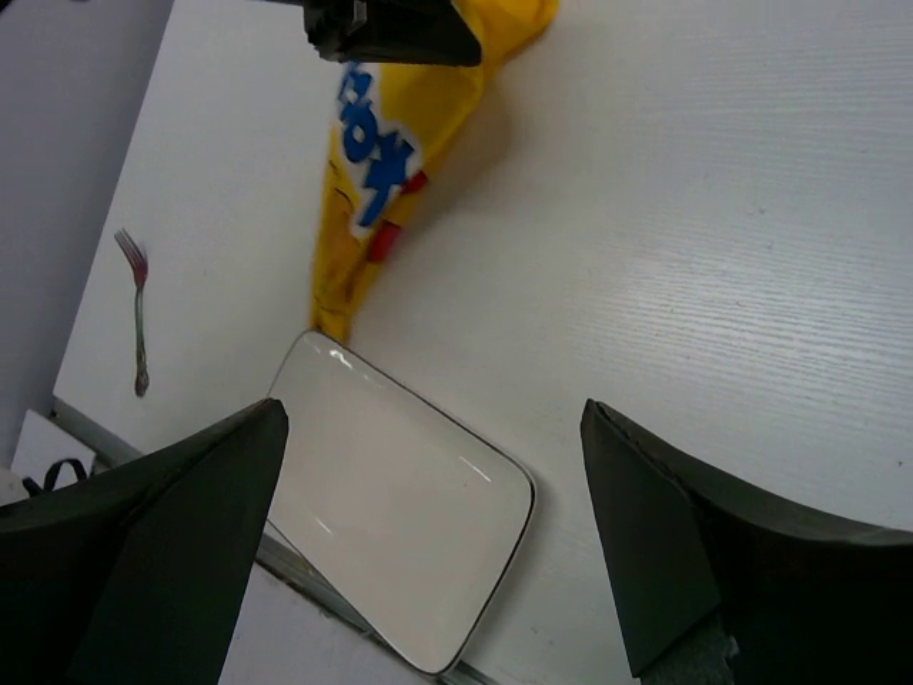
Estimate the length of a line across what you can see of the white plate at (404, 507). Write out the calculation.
Real size ≈ 15.8 cm
Edges: (325, 577), (437, 410)
Apparent size = √((437 − 325)² + (577 − 410)²) = 201 px
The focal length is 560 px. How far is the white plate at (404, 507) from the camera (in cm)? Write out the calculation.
Distance = focal length × real size / apparent size = 560 × 15.8 / 201 = 44.0 cm
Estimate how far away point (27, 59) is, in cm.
68.0
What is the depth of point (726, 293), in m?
0.33
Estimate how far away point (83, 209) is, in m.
0.76
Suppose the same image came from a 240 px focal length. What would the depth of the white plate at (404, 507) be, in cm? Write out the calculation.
Distance = focal length × real size / apparent size = 240 × 15.8 / 201 = 18.9 cm
